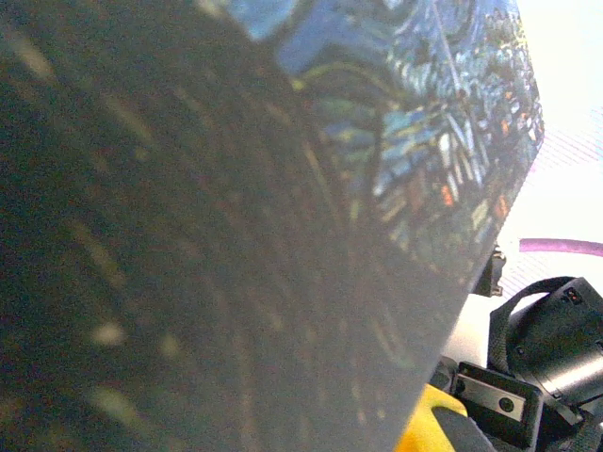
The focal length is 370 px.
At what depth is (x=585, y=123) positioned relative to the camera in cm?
59.4

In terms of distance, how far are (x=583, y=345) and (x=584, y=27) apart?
64.0 centimetres

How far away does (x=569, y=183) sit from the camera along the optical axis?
23.66 inches

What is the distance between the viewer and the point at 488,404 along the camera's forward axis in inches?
6.31

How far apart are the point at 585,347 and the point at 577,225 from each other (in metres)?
0.515

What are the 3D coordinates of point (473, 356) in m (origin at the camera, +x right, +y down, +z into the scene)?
(0.082, 0.060, 0.170)

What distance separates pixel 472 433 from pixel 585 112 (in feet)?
2.400

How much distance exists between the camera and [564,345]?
19.7 cm

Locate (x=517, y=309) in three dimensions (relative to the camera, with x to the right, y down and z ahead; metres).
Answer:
(0.138, 0.051, 0.228)

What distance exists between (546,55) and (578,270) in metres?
0.358

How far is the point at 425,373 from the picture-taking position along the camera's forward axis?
2.60 inches

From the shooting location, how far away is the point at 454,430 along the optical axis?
56 millimetres

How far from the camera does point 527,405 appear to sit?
0.153 metres

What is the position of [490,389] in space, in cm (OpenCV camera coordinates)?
(8.6, 7.2, 16.2)

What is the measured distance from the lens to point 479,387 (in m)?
0.164

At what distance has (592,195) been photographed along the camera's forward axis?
592mm

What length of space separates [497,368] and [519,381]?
0.209 feet
